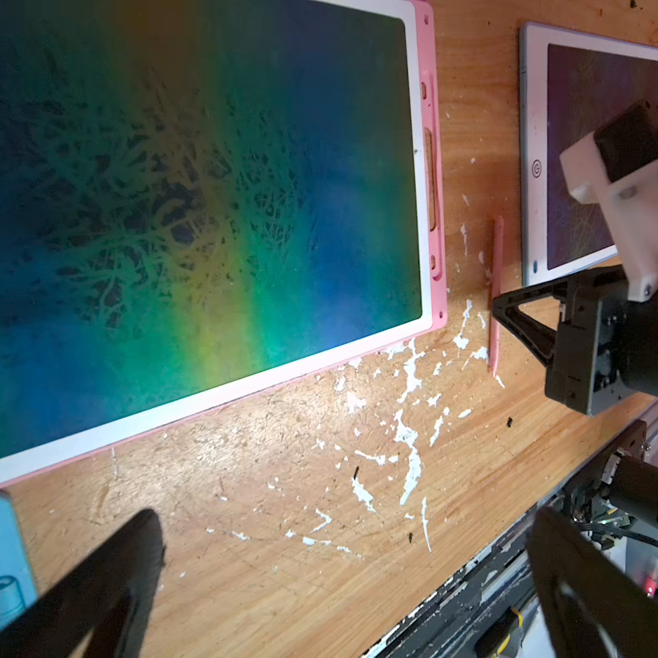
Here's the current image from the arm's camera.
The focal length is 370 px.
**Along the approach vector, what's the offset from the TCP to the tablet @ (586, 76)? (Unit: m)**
0.310 meters

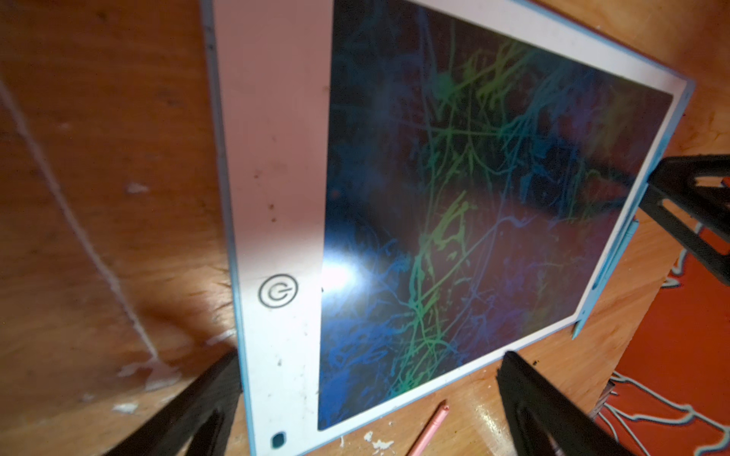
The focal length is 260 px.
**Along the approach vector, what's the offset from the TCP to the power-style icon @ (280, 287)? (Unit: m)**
0.007 meters

